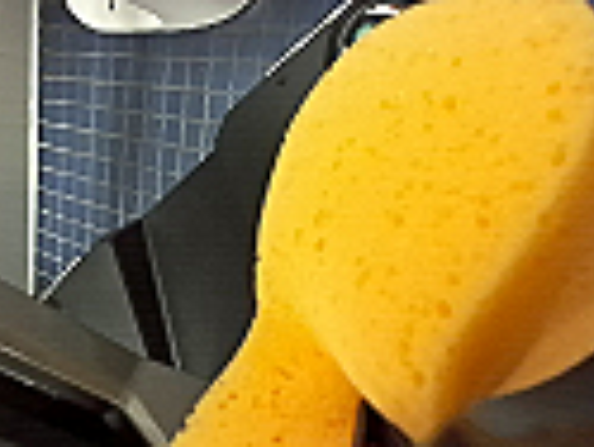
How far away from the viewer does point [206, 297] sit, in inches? 17.0 inches.
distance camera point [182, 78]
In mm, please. 758 millimetres.
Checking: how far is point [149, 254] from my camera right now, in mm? 502 millimetres.
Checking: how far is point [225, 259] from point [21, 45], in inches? 35.9 inches.
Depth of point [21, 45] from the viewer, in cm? 98.7 centimetres.
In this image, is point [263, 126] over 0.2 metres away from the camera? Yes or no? Yes.
